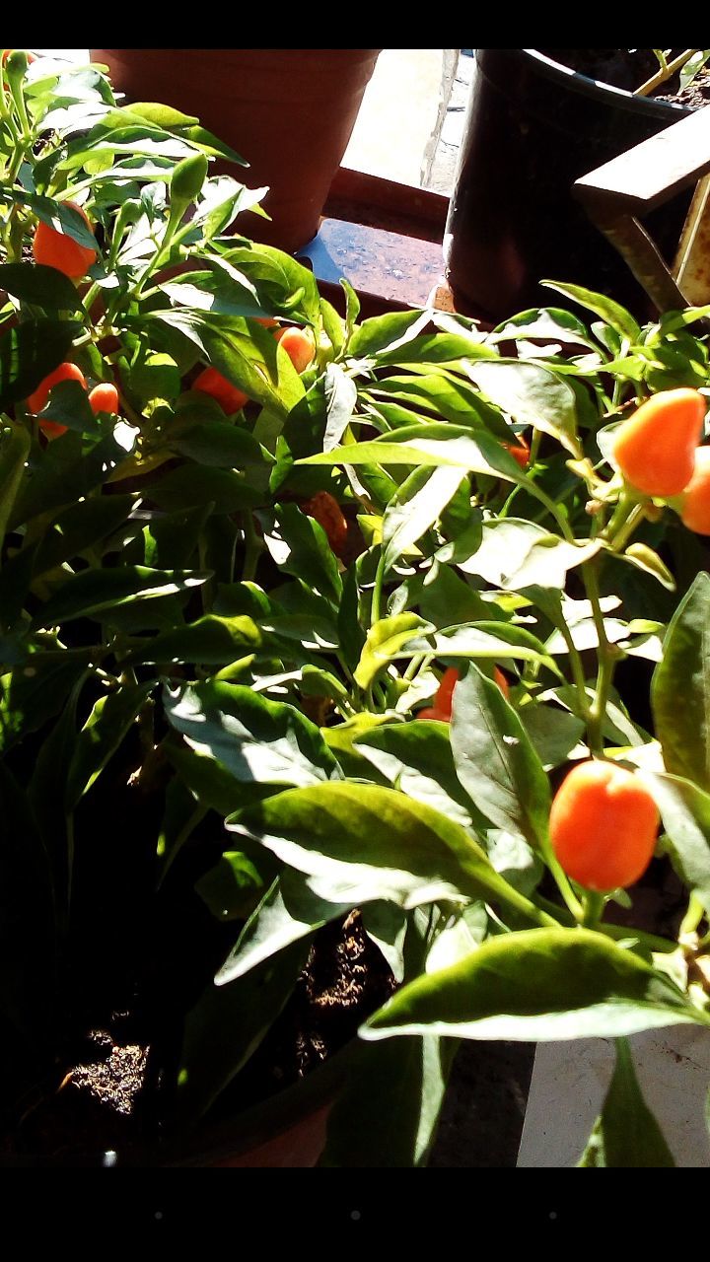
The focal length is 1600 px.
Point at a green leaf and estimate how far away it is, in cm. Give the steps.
Location: (537, 994)
Opposite edges: (360, 1028), (676, 986)
Span in the image = sqrt((676 - 360)^2 + (1028 - 986)^2) = 319 px
Actual span: about 6.5 cm
Distance from the camera = focal length * actual span / span in the image = 1600 * 6.5 / 319 = 32.6 cm
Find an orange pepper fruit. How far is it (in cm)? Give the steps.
Location: (603, 825)
Opposite edges: (596, 758), (610, 888)
Span in the image = sqrt((610 - 596)^2 + (888 - 758)^2) = 131 px
Actual span: about 2.8 cm
Distance from the camera = focal length * actual span / span in the image = 1600 * 2.8 / 131 = 34.2 cm
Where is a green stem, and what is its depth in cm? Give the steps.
Location: (602, 658)
Opposite edges: (594, 557), (602, 756)
Span in the image = sqrt((602 - 594)^2 + (756 - 557)^2) = 199 px
Actual span: about 4.9 cm
Distance from the camera = focal length * actual span / span in the image = 1600 * 4.9 / 199 = 39.4 cm
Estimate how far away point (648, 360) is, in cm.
43.4
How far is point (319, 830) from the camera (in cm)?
35.1
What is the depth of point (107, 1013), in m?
0.463
